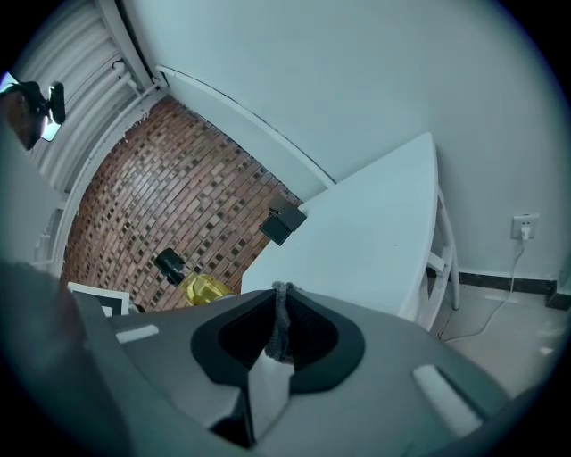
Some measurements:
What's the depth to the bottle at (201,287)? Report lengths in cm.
Roughly 14.3 centimetres.
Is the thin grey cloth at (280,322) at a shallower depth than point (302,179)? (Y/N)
Y.
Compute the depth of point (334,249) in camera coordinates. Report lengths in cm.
Roughly 22.5 centimetres.
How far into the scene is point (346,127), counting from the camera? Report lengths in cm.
Roughly 31.6 centimetres.
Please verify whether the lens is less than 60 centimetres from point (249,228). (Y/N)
N.
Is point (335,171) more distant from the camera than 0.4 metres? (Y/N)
Y.
